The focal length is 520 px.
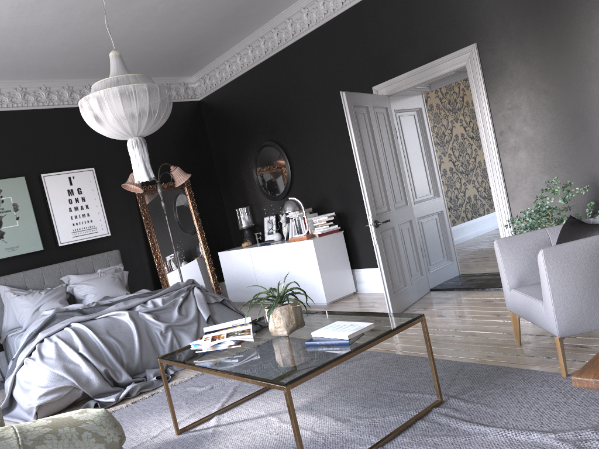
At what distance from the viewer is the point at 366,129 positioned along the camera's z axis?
217 inches

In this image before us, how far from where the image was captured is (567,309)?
119 inches

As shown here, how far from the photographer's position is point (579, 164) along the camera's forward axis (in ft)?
15.2

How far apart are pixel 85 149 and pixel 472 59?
5.65 meters

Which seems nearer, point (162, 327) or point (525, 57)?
point (525, 57)

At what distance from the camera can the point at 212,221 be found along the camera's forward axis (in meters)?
9.07

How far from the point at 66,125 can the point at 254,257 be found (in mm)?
3395

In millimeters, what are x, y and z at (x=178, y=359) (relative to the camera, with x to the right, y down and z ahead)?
(-783, 803, 3346)

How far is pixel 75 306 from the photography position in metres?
6.35

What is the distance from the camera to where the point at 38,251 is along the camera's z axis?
7236 millimetres

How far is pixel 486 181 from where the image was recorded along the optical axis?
10.4m

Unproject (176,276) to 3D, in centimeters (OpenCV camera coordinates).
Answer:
(-199, 67, 838)

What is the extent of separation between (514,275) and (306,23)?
452 cm

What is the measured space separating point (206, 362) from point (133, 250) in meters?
5.47

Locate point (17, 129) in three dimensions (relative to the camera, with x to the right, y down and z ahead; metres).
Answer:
(-3.95, -1.48, 7.26)

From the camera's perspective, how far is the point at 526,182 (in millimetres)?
5045

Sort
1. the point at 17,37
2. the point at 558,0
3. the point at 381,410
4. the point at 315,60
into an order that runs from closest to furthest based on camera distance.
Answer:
the point at 381,410, the point at 558,0, the point at 17,37, the point at 315,60

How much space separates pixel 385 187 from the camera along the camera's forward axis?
5637 millimetres

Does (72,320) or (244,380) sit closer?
(244,380)

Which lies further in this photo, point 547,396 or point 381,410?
point 381,410

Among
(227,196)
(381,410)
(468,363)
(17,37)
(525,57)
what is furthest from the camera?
(227,196)

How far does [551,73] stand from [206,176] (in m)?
5.91

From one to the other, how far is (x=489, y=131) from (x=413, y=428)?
3.36 meters
